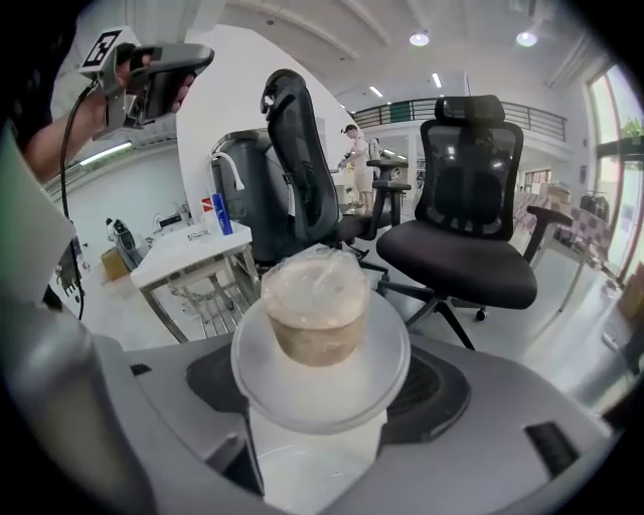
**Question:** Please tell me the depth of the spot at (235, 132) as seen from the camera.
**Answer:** 27.0 in

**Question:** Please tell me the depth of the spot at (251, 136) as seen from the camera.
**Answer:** 28.9 in

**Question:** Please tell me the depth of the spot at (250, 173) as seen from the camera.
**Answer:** 32.6 in

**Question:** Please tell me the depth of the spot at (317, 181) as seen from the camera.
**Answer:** 23.0 in

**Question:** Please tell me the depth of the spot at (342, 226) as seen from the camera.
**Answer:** 26.5 in

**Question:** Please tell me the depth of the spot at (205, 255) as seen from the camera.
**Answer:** 18.8 in

